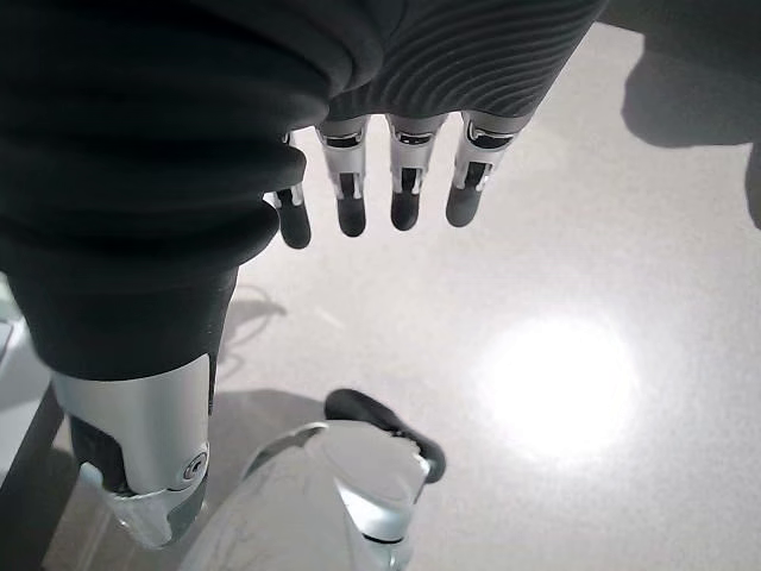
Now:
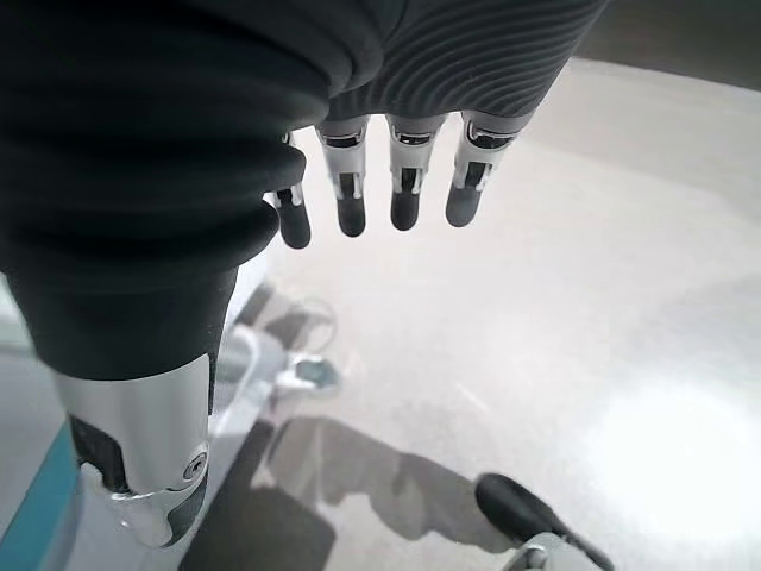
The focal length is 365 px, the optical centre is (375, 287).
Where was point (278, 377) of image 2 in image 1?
hidden
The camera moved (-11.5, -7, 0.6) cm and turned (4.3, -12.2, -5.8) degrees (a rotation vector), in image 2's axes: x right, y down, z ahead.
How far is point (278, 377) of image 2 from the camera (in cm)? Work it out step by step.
Same point in image 1: hidden, so can't triangulate
Depth by eye ~ 60.9 cm
